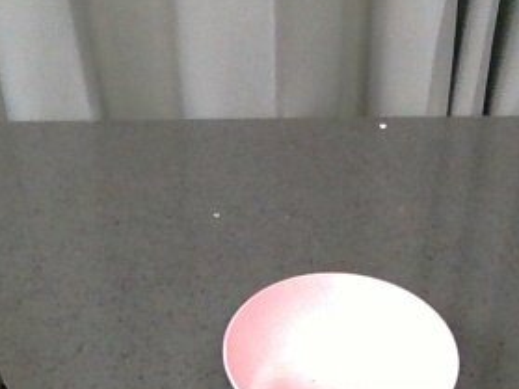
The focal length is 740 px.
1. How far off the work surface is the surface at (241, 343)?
Measured up from the work surface, the surface at (241, 343) is at 0.028 m.
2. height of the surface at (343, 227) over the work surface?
The surface at (343, 227) is 0.000 m above the work surface.
